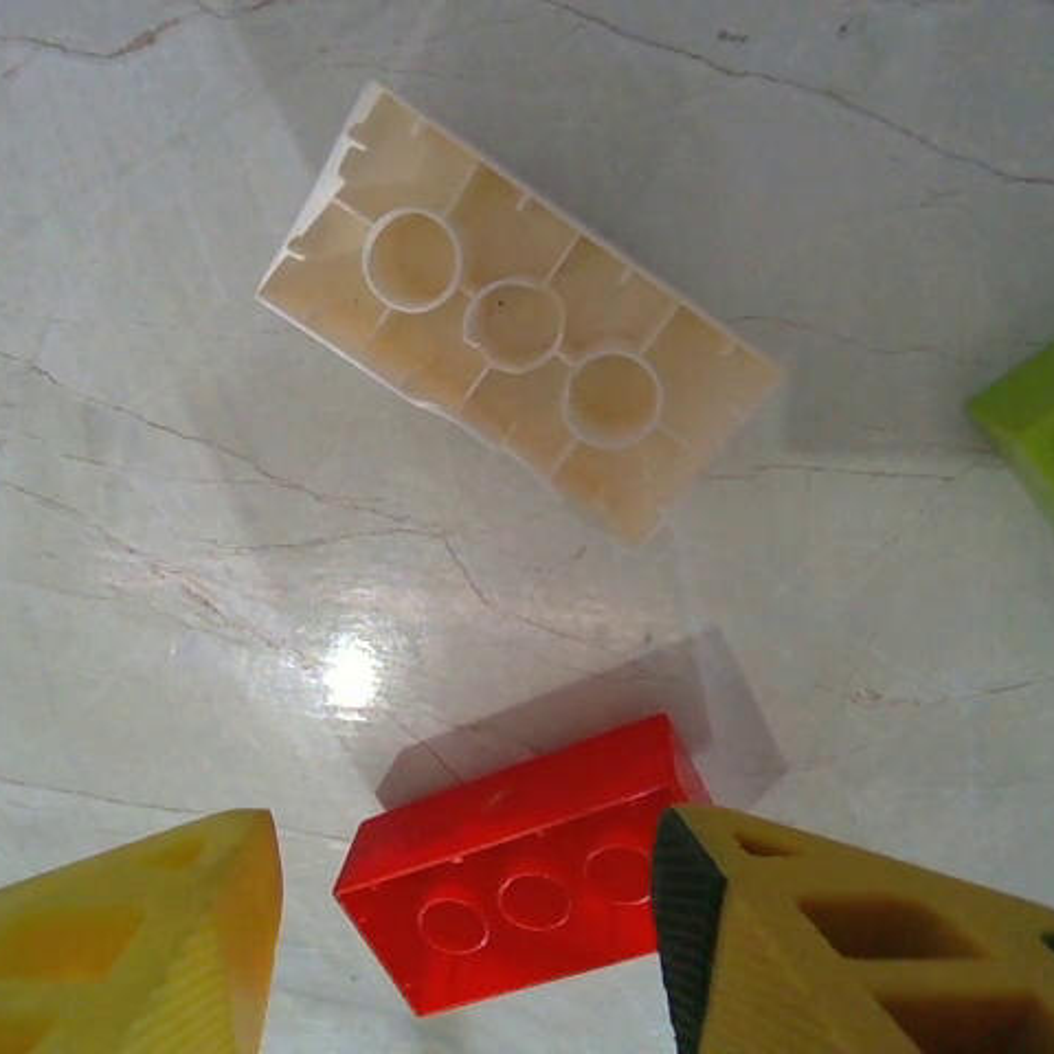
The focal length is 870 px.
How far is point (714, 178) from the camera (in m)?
0.124
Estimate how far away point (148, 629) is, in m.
0.166
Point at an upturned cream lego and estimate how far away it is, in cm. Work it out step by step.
Position in the image: (517, 409)
Opposite edges: (315, 189), (707, 462)
Span in the image = √((707 - 315)² + (462 - 189)²) = 478 px
Real span ≈ 6.3 cm
Distance from the camera = focal length × real span / span in the image = 870 × 6.3 / 478 = 11.5 cm
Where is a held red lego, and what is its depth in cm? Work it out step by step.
Position in the image: (517, 868)
Opposite edges: (495, 771), (567, 976)
Span in the image = √((567 - 495)² + (976 - 771)²) = 217 px
Real span ≈ 3.7 cm
Distance from the camera = focal length × real span / span in the image = 870 × 3.7 / 217 = 14.8 cm
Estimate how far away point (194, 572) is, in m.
0.160
